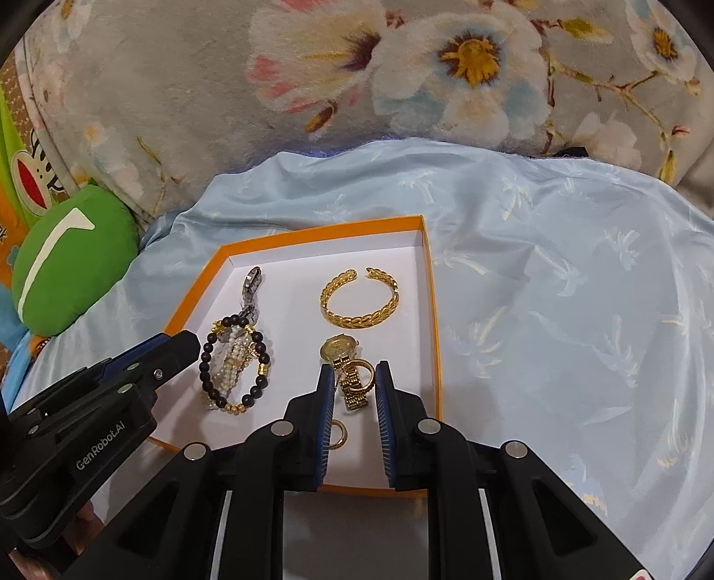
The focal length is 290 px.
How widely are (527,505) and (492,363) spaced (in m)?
0.116

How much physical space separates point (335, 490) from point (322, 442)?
0.201 ft

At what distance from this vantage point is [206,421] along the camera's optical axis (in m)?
0.163

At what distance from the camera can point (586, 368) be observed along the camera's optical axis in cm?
13.0

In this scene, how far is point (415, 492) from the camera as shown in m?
0.109

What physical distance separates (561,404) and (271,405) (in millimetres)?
176

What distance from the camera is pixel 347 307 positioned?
0.702 feet

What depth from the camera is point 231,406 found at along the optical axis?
16.2cm

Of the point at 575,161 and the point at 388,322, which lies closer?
the point at 388,322

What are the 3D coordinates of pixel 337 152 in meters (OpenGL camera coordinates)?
(-0.025, 0.175, -0.334)

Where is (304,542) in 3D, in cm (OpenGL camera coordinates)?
(-2.6, -12.4, -9.9)

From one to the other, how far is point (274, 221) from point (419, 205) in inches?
6.10

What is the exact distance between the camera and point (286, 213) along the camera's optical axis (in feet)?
0.997

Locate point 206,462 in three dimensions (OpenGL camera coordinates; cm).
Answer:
(-4.0, -4.6, -5.8)

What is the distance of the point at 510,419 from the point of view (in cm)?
12.5

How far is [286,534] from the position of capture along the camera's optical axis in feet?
0.335

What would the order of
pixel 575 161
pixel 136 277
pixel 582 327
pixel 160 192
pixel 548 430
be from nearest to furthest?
pixel 548 430
pixel 582 327
pixel 575 161
pixel 136 277
pixel 160 192

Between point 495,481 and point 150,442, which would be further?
point 150,442

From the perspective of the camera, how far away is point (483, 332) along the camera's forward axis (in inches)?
6.62

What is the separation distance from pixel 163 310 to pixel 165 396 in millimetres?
124

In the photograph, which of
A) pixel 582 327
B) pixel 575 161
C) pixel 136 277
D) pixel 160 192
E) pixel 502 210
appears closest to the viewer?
pixel 582 327

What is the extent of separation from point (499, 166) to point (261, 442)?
28.6cm

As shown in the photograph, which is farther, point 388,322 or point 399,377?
point 388,322
